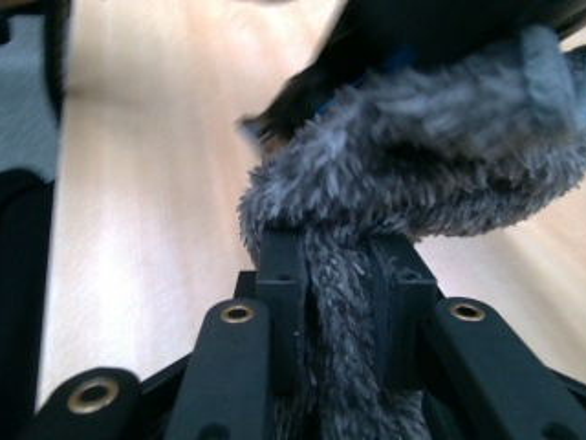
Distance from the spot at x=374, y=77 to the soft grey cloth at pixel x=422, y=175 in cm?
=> 2.4
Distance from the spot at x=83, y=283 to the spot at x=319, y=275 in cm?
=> 13.4
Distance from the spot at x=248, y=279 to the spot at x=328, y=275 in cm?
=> 1.8
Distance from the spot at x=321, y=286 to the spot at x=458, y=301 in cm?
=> 2.7
